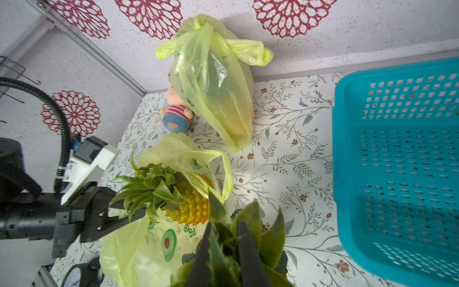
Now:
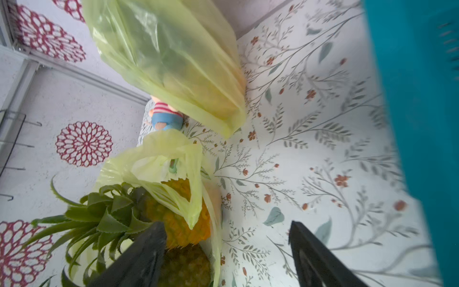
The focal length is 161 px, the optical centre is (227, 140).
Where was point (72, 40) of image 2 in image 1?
[104, 21]
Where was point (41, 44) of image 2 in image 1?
[66, 9]
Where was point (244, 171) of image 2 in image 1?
[240, 180]
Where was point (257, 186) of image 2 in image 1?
[248, 191]
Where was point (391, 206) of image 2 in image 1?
[325, 215]
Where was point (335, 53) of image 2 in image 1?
[312, 123]
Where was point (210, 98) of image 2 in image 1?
[233, 124]
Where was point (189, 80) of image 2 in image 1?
[227, 110]
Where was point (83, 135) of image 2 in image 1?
[73, 105]
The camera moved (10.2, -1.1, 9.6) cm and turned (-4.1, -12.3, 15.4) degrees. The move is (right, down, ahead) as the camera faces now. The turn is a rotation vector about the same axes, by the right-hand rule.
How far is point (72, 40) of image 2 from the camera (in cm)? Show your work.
Match in image 1: (104, 21)
Lens distortion: small, but non-square pixels can throw off triangulation
Depth by eye ≈ 49.5 cm
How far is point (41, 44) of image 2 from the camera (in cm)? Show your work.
Match in image 1: (66, 9)
Lens distortion: small, but non-square pixels can throw off triangulation
Depth by eye ≈ 52.0 cm
